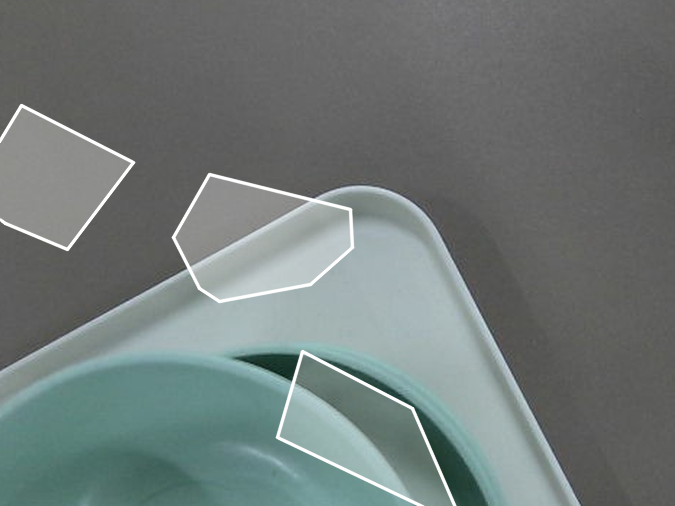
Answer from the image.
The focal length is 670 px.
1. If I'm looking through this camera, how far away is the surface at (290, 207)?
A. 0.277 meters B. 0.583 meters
A
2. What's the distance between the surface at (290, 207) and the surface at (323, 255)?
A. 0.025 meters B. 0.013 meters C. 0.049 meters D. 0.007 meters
A
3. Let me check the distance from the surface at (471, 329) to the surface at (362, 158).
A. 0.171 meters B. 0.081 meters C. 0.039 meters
B
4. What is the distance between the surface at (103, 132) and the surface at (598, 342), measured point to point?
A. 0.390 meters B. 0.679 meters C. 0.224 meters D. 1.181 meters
C
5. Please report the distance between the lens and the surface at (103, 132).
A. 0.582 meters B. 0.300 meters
B
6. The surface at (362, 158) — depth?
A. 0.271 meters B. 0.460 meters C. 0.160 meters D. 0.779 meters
A
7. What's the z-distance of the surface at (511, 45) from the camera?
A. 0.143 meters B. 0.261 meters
B
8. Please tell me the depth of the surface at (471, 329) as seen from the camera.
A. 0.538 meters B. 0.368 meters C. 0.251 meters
C
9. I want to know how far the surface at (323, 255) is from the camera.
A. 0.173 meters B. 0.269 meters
B
